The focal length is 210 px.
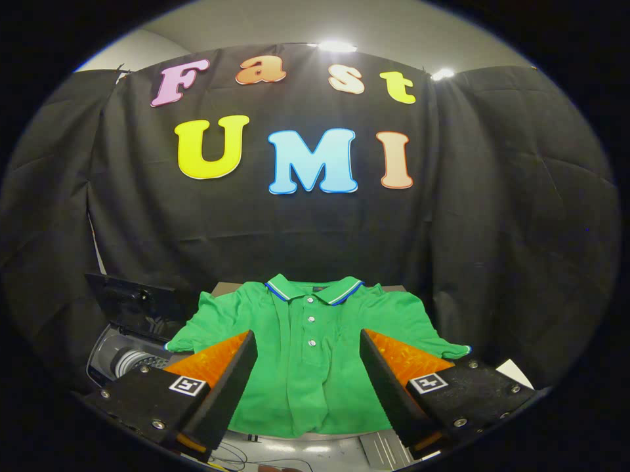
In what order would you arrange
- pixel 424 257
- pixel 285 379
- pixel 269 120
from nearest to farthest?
pixel 285 379, pixel 269 120, pixel 424 257

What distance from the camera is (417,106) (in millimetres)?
778

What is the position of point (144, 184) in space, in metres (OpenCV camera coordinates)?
(-0.721, -0.263, 0.672)

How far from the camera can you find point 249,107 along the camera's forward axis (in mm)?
718

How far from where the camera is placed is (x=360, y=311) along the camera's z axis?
0.308 meters

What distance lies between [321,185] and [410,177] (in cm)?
40.1

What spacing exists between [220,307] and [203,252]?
0.640 meters

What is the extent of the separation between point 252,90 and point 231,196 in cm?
56.6

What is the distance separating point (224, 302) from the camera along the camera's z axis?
30.7 cm

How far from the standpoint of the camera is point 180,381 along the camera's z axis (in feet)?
0.187

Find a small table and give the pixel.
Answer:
(306, 435)

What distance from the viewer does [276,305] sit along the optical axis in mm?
315

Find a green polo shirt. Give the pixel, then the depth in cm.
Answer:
(309, 354), 21.7 cm

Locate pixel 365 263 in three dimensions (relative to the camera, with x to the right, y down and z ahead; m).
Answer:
(0.227, 0.141, 0.931)

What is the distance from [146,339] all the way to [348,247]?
0.844 meters

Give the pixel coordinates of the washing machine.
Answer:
(125, 357)

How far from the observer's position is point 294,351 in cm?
22.2

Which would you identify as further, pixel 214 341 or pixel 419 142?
pixel 419 142

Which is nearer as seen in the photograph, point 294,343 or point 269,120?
point 294,343

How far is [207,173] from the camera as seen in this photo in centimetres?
77.0
